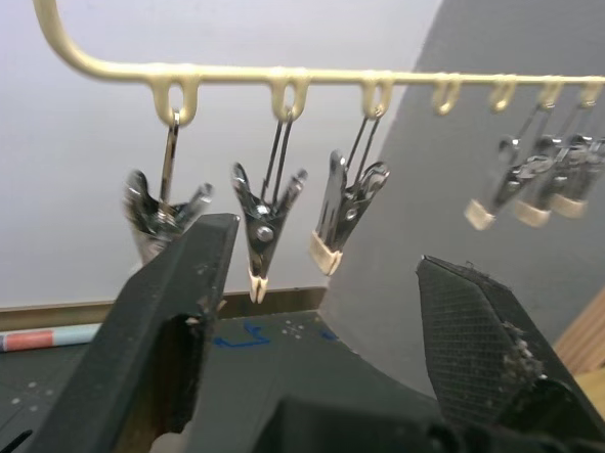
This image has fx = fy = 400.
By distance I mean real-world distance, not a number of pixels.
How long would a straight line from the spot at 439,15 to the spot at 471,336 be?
85.8 cm
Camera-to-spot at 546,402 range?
6.4 cm
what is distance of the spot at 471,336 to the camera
7.8 cm
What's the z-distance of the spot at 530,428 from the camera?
6.6 cm
